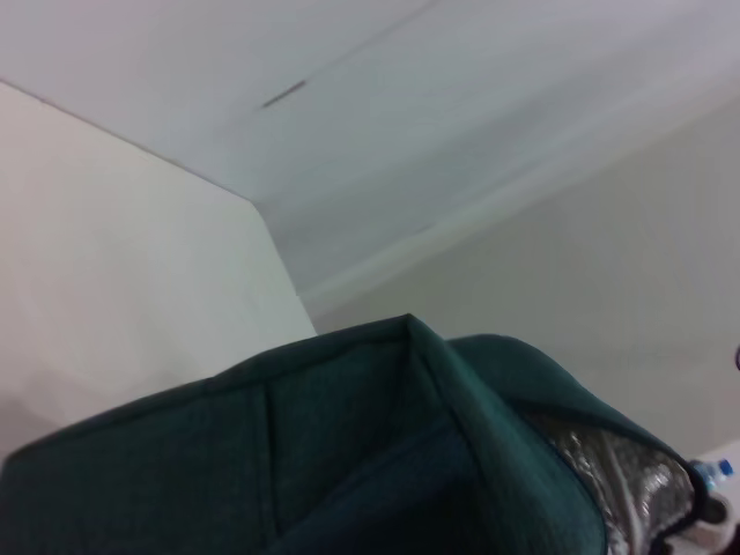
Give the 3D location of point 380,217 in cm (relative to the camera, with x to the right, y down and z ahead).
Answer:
(2.8, -10.0, 111.4)

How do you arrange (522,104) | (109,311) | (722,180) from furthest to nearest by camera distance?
(722,180)
(522,104)
(109,311)

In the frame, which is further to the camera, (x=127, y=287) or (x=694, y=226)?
(x=694, y=226)

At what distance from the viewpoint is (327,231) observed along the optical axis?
1055 millimetres

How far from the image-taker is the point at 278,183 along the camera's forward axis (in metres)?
0.796

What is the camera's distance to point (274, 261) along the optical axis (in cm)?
79.0

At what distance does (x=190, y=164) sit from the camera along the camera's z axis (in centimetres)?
65.9

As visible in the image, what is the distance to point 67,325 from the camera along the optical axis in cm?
39.3

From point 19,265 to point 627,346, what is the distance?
1.361 metres

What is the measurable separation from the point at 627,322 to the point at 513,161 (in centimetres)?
55.9

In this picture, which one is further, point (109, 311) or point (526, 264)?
point (526, 264)

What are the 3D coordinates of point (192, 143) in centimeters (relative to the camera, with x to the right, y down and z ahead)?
(-15.1, -12.1, 62.5)

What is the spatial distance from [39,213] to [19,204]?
16 millimetres

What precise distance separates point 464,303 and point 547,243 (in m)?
0.222

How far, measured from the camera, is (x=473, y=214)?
1.377 m

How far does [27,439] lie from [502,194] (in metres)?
1.120

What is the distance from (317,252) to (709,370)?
90.4cm

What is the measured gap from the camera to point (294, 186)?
0.825 m

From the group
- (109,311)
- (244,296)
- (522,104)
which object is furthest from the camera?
(522,104)

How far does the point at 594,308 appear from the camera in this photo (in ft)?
4.977

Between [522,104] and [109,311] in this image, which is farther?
[522,104]

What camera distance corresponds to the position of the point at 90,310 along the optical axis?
0.421 meters

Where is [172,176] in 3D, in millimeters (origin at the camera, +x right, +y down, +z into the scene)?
(-170, -94, 630)
